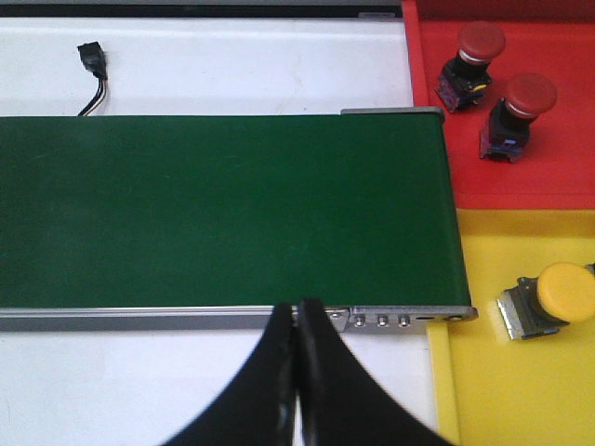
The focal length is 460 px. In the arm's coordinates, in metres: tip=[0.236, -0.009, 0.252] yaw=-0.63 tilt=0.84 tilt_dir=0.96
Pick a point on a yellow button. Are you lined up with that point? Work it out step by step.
Yellow button: pixel (564, 283)
Going straight down, the gripper lands at: (315, 412)
Offset right in the picture ≈ 0.158 m
Offset up in the picture ≈ 0.065 m
Picture right, in the arm's axes = (cos(yaw), sin(yaw)) = (cos(-0.63), sin(-0.63)) = (0.808, -0.589)
Picture up, in the arm's axes = (-sin(yaw), cos(yaw)) = (0.589, 0.808)
Move = offset right · picture right + offset up · picture up = 0.158 · (0.808, -0.589) + 0.065 · (0.589, 0.808) = (0.166, -0.041) m
Goal = tip + move = (0.236, -0.009) + (0.166, -0.041) = (0.402, -0.050) m
Distance to move = √(0.166² + (-0.041)²) = 0.171 m
Lined up (within 0.02 m)? 0.171 ≥ 0.02, so no
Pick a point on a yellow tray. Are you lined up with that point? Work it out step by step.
Yellow tray: pixel (507, 392)
Going straight down, the gripper lands at: (315, 412)
Offset right in the picture ≈ 0.137 m
Offset up in the picture ≈ 0.012 m
Picture right, in the arm's axes = (cos(yaw), sin(yaw)) = (cos(-0.63), sin(-0.63)) = (0.808, -0.589)
Picture up, in the arm's axes = (-sin(yaw), cos(yaw)) = (0.589, 0.808)
Move = offset right · picture right + offset up · picture up = 0.137 · (0.808, -0.589) + 0.012 · (0.589, 0.808) = (0.118, -0.071) m
Goal = tip + move = (0.236, -0.009) + (0.118, -0.071) = (0.354, -0.080) m
Distance to move = √(0.118² + (-0.071)²) = 0.138 m
Lined up (within 0.02 m)? 0.138 ≥ 0.02, so no
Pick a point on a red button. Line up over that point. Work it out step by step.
Red button: pixel (482, 41)
Going straight down, the gripper lands at: (315, 412)
Offset right in the picture ≈ 0.144 m
Offset up in the picture ≈ 0.266 m
Picture right, in the arm's axes = (cos(yaw), sin(yaw)) = (cos(-0.63), sin(-0.63)) = (0.808, -0.589)
Picture up, in the arm's axes = (-sin(yaw), cos(yaw)) = (0.589, 0.808)
Move = offset right · picture right + offset up · picture up = 0.144 · (0.808, -0.589) + 0.266 · (0.589, 0.808) = (0.273, 0.130) m
Goal = tip + move = (0.236, -0.009) + (0.273, 0.130) = (0.509, 0.121) m
Distance to move = √(0.273² + 0.130²) = 0.302 m
Lined up to begin with (within 0.02 m)? 0.302 ≥ 0.02, so no
